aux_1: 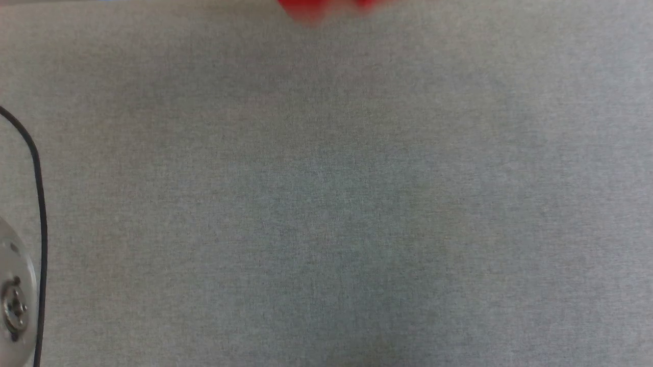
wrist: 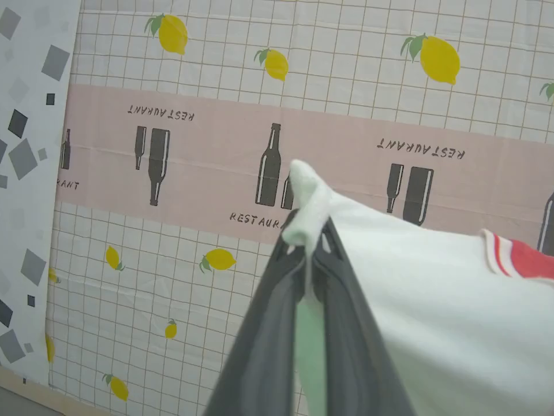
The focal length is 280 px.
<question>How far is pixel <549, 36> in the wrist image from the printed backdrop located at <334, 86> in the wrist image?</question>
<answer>0.454m</answer>
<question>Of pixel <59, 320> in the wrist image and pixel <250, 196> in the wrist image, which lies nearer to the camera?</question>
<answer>pixel <250, 196> in the wrist image</answer>
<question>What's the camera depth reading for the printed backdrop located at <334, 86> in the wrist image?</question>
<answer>0.602m</answer>
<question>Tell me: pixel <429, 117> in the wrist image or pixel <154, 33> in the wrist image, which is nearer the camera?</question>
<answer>pixel <429, 117> in the wrist image</answer>
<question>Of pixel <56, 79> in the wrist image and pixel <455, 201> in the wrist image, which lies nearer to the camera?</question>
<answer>pixel <455, 201> in the wrist image</answer>
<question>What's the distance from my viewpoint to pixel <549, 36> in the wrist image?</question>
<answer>0.509m</answer>
